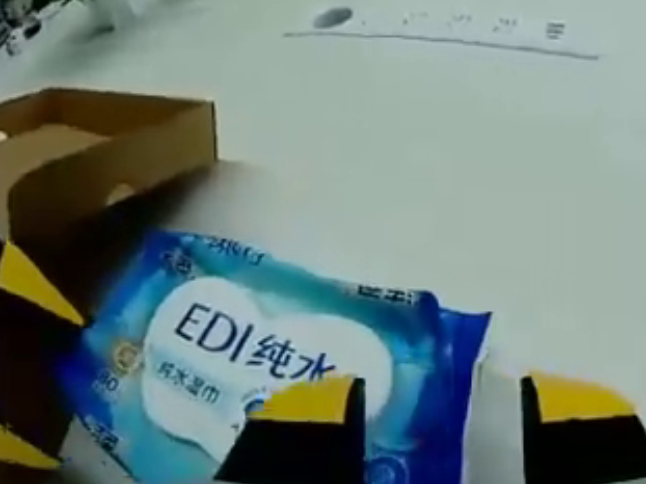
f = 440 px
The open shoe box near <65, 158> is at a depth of 18 cm.
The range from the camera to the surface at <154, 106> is 30 cm.
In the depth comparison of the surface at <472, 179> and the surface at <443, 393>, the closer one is the surface at <443, 393>.
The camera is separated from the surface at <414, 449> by 12 cm.
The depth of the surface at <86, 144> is 34 cm.
